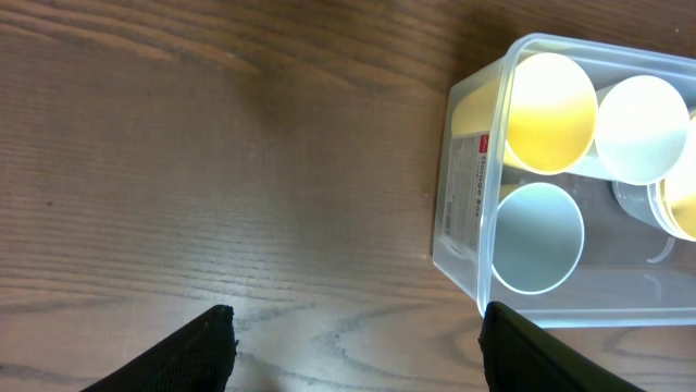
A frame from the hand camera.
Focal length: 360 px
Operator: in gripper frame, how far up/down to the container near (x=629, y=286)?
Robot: 16.0 cm down
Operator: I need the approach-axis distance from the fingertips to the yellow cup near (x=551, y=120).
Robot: 17.5 cm
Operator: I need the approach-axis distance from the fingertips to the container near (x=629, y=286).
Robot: 21.1 cm
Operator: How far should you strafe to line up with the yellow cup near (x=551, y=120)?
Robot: 13.8 cm right
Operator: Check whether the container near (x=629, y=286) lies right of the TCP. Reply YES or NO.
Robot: YES
